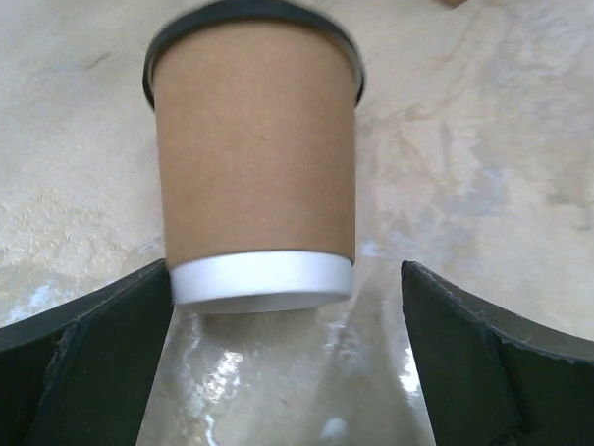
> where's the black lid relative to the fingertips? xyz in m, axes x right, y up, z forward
(-0.014, 0.090, -0.026)
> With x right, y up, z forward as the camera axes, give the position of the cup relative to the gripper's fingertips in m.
(-0.009, 0.067, -0.029)
